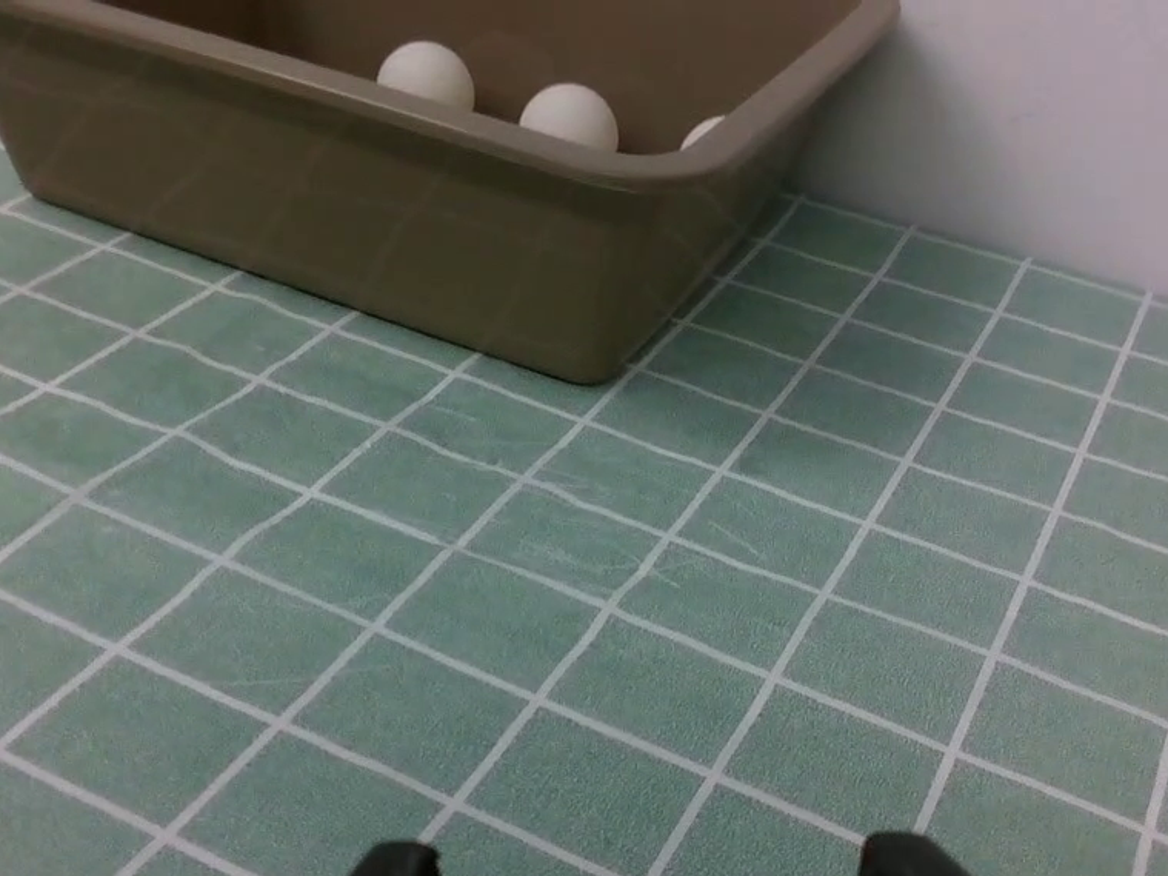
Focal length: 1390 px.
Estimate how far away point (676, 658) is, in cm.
36.0
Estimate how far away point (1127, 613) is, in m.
0.391
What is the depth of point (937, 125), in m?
0.553
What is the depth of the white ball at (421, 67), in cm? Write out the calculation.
Physical size ~ 3.6 cm
Edges: (386, 57), (473, 83)
Size in the image = sqrt((473 - 386)**2 + (83 - 57)**2) = 91 px
Distance = focal length * physical size / size in the image = 1390 * 3.6 / 91 = 55.0 cm
